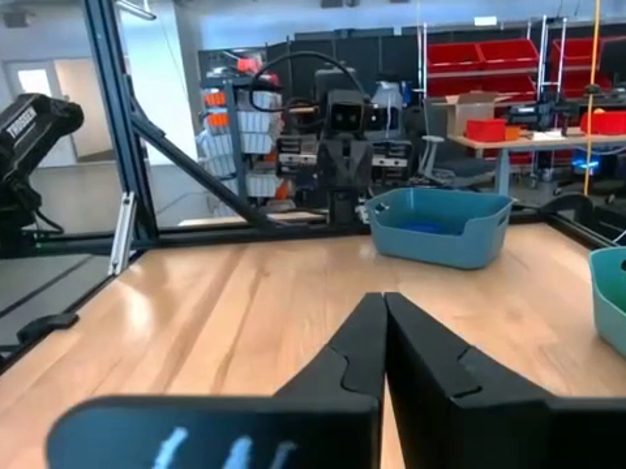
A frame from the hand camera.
i need the depth for the point at (209,102)
In feet, please. Tell me briefly. Depth: 9.5 ft.
i need the depth for the point at (620,153)
In feet, please. Tell me briefly. Depth: 11.3 ft.
i need the depth for the point at (577,416)
In feet, please. Tell me briefly. Depth: 0.1 ft.
